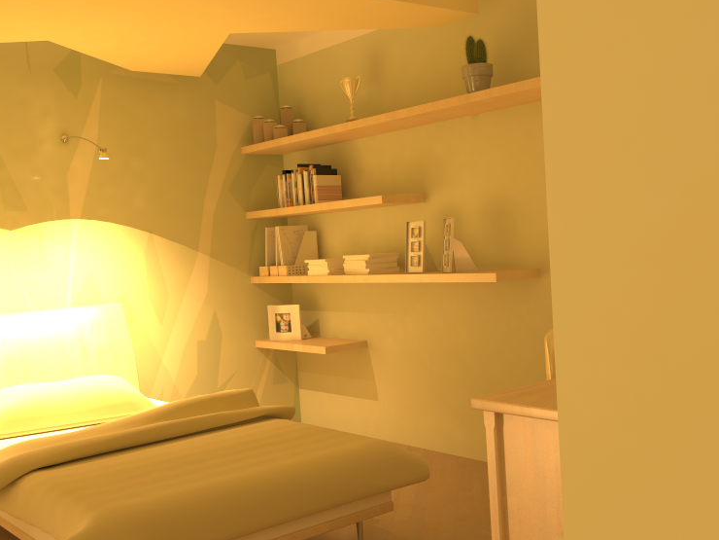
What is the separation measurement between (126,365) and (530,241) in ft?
7.47

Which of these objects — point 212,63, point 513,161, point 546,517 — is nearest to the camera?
point 546,517

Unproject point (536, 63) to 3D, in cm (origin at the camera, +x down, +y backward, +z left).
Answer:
(-93, -389, -80)

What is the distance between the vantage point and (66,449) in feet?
10.2

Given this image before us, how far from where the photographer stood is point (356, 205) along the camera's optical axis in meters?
4.53

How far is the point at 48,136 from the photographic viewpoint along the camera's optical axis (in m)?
4.68

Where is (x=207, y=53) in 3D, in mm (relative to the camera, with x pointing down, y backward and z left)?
(-1102, -4474, 771)

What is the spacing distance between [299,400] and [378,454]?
8.70 ft

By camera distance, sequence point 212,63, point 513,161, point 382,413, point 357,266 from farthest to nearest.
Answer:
1. point 212,63
2. point 382,413
3. point 357,266
4. point 513,161

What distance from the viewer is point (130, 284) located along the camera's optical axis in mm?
4944

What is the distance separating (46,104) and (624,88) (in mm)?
4039

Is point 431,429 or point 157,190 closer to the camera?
point 431,429

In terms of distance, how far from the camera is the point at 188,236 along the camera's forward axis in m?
5.16

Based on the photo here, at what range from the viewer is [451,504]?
3.67m

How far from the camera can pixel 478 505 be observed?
11.9 feet

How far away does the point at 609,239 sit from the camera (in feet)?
4.19

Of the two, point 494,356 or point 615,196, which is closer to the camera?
point 615,196

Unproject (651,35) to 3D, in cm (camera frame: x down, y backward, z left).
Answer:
(-33, -120, -41)

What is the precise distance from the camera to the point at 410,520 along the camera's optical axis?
3.50 metres

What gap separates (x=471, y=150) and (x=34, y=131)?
229cm

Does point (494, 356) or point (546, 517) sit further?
point (494, 356)

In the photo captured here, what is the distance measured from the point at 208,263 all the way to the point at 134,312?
1.78ft

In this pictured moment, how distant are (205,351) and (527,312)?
2.10 meters
